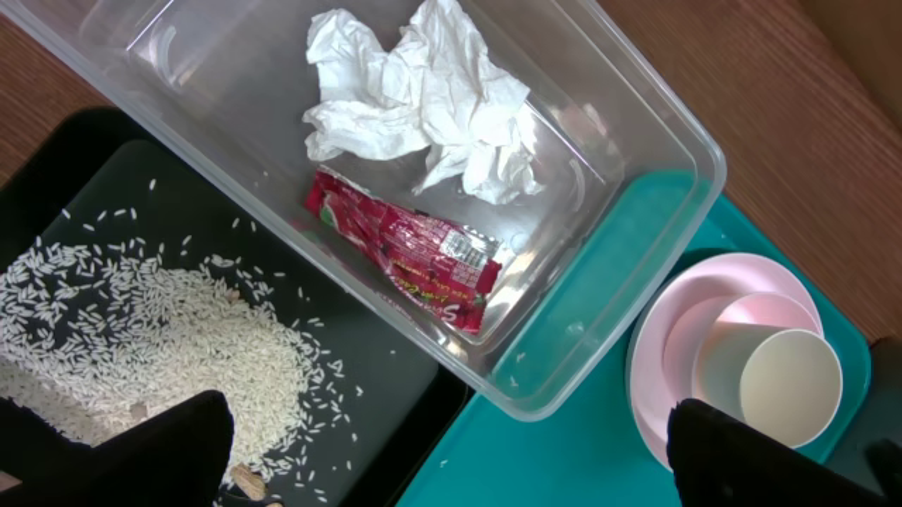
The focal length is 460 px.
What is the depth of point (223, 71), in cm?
28.2
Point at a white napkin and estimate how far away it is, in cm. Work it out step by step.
Position in the image: (415, 97)
Opposite edges: (322, 102), (523, 102)
Span in pixels = 523 - 322 = 201 px
Actual span ≈ 11.9 cm
Distance from the camera = focal length · actual span / span in pixels = 460 · 11.9 / 201 = 27.2 cm
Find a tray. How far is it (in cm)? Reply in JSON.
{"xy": [571, 459], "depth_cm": 35.5}
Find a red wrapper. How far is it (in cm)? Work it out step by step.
Position in the image: (427, 251)
Opposite edges: (307, 200), (489, 291)
Span in pixels = √((489 - 307)² + (291 - 200)²) = 203 px
Actual span ≈ 13.0 cm
Distance from the camera = focal length · actual span / span in pixels = 460 · 13.0 / 203 = 29.5 cm
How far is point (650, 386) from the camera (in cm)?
34.9
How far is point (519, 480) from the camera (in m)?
0.346
